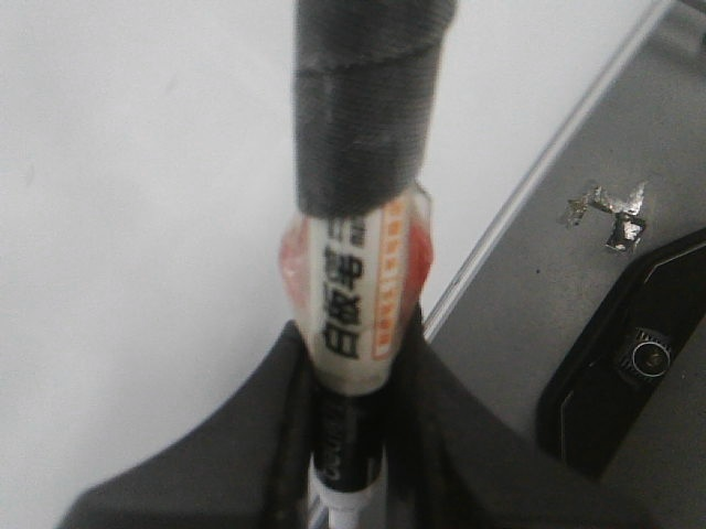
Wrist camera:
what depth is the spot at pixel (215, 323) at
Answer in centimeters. ~27.8 cm.
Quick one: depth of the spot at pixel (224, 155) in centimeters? ~24.3 cm.
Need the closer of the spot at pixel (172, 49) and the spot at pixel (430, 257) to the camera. The spot at pixel (430, 257).
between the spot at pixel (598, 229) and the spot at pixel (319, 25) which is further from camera The spot at pixel (598, 229).
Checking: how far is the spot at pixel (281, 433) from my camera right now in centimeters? ~7.5 cm.
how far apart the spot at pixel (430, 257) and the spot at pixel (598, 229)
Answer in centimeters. ~106.3 cm.
